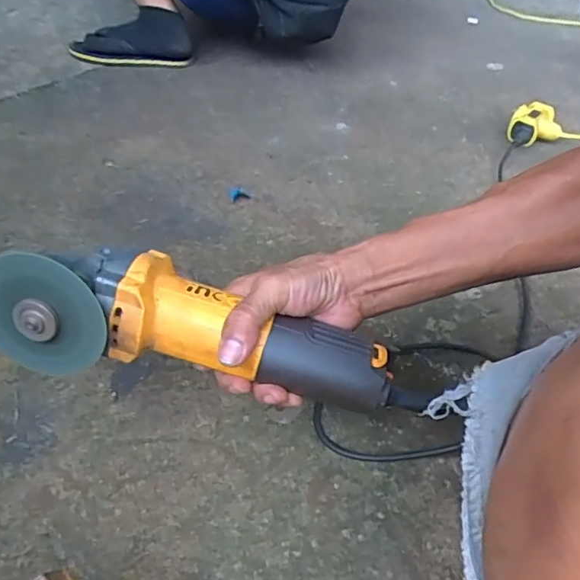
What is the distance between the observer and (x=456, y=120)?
3.440 ft

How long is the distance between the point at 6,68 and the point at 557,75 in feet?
3.96

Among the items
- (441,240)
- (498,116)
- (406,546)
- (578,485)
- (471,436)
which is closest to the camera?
(578,485)

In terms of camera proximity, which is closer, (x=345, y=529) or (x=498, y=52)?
(x=345, y=529)

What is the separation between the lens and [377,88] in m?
1.14

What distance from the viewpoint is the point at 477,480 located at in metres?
0.15

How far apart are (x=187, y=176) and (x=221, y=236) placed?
0.15m

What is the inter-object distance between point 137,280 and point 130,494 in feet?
0.73

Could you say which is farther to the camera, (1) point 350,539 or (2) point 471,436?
(1) point 350,539

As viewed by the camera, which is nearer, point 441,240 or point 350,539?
point 441,240

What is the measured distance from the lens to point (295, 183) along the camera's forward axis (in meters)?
0.84

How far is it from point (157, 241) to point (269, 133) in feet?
1.13

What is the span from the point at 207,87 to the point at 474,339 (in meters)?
0.76

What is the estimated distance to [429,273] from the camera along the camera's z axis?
0.39 m

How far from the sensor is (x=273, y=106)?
1.06 metres

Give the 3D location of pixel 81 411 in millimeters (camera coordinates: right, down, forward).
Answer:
(-209, 121, 532)

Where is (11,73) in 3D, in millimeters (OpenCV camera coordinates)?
(-553, -429, 1075)

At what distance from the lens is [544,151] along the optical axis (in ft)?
3.15

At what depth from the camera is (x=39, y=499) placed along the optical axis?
0.47 meters

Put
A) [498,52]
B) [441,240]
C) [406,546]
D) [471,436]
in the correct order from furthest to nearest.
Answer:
[498,52] → [406,546] → [441,240] → [471,436]

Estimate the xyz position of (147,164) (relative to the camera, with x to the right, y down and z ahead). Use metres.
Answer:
(-0.228, -0.201, 0.863)

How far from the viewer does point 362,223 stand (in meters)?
0.78

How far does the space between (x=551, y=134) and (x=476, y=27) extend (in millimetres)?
669
